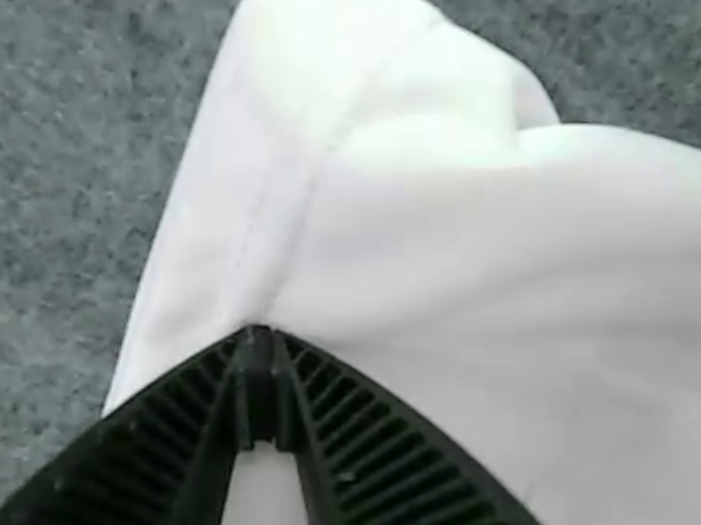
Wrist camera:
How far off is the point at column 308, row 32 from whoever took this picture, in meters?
Around 0.112 m.
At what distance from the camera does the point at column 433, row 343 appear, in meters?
That's 0.123 m.
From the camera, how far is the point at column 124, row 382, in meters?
Approximately 0.123 m.
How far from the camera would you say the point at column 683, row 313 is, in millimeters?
It's roughly 123 mm from the lens.
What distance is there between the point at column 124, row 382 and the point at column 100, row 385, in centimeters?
Somewhere around 0.4 cm.
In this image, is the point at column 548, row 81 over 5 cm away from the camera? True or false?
True
